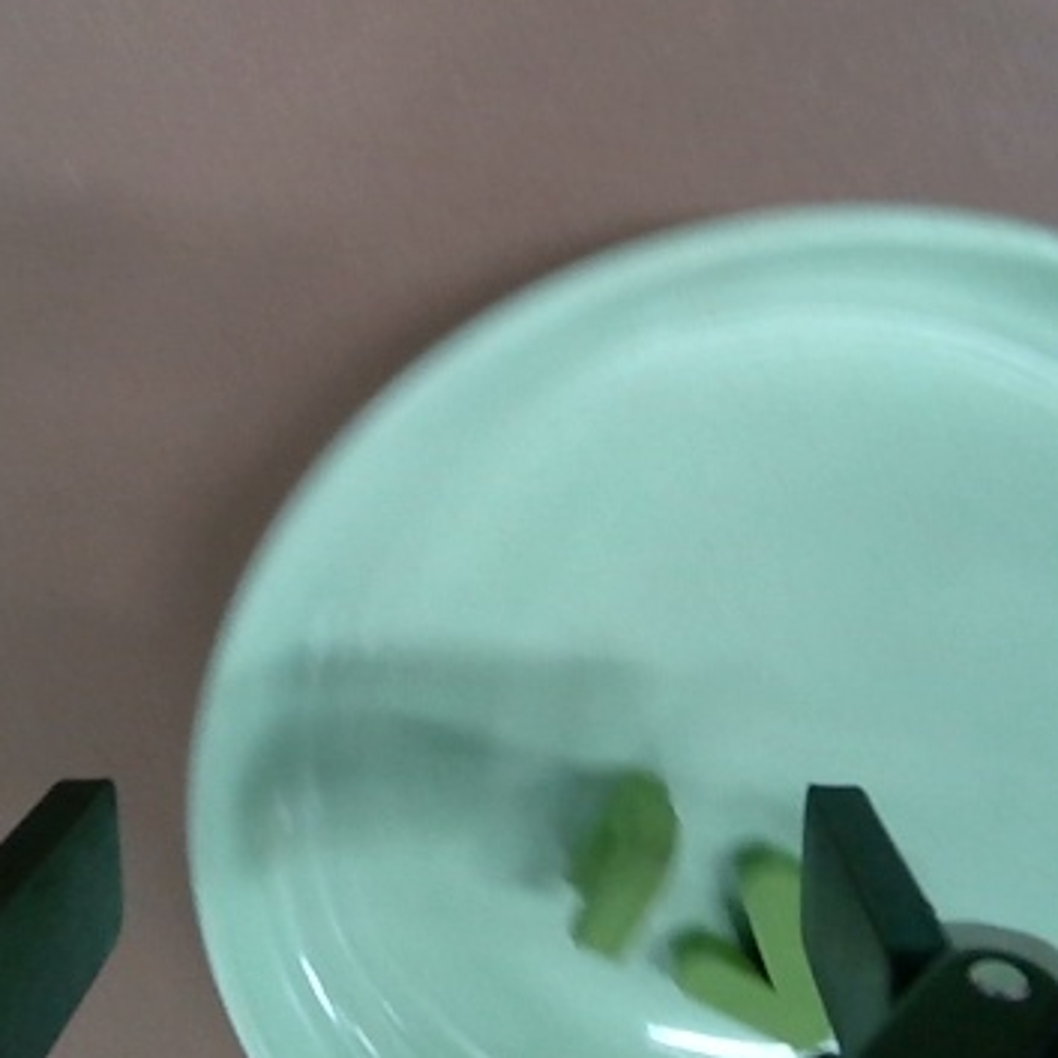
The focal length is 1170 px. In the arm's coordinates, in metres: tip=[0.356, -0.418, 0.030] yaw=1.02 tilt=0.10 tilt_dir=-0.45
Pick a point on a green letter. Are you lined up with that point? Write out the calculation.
Green letter: at (621, 858)
Spot straight below the gripper: (471, 737)
Error right in the picture ≈ 0.025 m
Error up in the picture ≈ -0.018 m
Picture right, in the arm's axes = (cos(yaw), sin(yaw)) = (cos(1.02), sin(1.02)) = (0.523, 0.852)
Picture up, in the arm's axes = (-sin(yaw), cos(yaw)) = (-0.852, 0.523)
Move = error right * picture right + error up * picture up = 0.025 * (0.523, 0.852) + (-0.018) * (-0.852, 0.523) = (0.028, 0.012) m
Goal = tip + move = (0.356, -0.418) + (0.028, 0.012) = (0.384, -0.406) m
Distance to move = sqrt(0.028^2 + 0.012^2) = 0.030 m
Lined up (within 0.02 m)? 0.030 >= 0.02, so no
